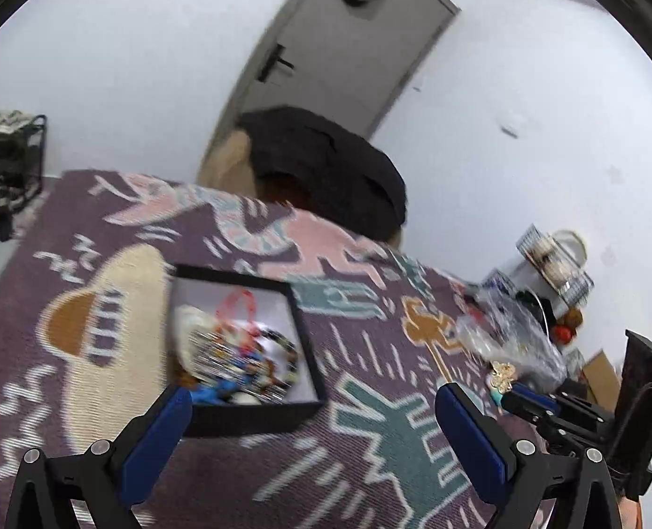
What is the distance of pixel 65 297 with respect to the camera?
17.0 cm

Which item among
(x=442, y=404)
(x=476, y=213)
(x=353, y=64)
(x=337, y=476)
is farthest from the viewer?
(x=353, y=64)

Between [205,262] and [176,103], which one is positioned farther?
[176,103]

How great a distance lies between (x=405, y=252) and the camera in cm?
134.9

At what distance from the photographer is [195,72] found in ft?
3.678

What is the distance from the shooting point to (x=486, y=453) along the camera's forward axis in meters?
0.062

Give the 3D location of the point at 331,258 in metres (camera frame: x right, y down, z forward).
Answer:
(0.009, -0.009, 0.460)

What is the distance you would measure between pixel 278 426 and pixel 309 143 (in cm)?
56.9

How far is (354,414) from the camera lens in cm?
24.6

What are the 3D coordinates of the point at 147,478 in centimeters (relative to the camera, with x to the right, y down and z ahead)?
(-5.3, 6.2, 5.6)

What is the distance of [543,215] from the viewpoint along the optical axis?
32.17 inches

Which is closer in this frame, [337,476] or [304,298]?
[337,476]

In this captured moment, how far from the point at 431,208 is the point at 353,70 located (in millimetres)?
923

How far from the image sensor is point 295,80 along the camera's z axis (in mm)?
1343

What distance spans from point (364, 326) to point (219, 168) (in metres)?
0.441

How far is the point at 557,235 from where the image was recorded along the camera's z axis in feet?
2.396

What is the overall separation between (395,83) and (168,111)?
51.67 inches

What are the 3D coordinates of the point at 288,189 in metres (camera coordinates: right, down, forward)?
(-0.083, -0.170, 0.631)

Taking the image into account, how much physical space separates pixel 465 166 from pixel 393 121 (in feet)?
2.130

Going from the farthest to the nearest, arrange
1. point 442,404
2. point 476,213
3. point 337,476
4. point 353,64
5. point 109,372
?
point 353,64
point 476,213
point 337,476
point 109,372
point 442,404

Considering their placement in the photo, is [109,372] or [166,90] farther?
[166,90]

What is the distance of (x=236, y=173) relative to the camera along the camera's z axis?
548 mm

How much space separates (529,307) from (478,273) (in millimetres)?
519
